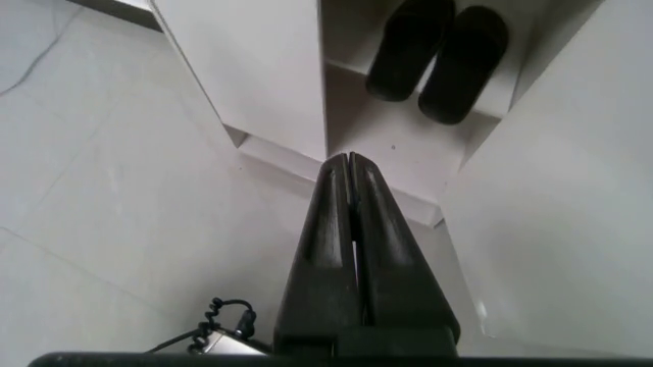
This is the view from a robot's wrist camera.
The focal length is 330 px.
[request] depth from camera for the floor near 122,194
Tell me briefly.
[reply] Maybe 93.6 cm.
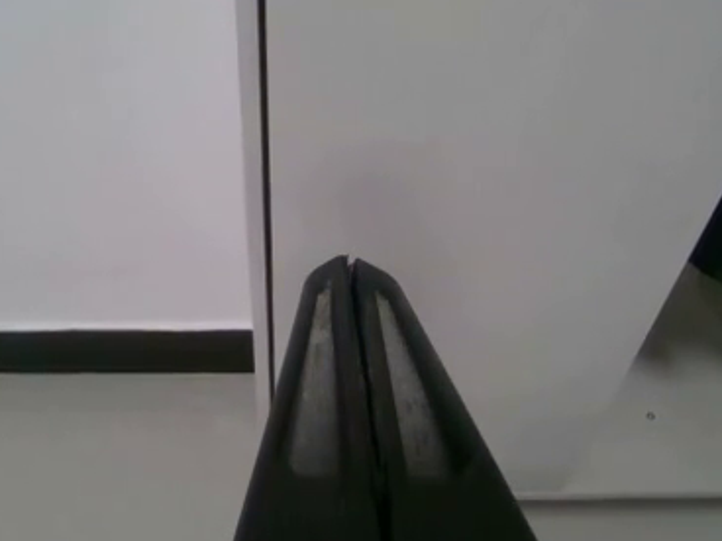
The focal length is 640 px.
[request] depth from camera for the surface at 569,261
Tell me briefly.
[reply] Maybe 42.4 cm.
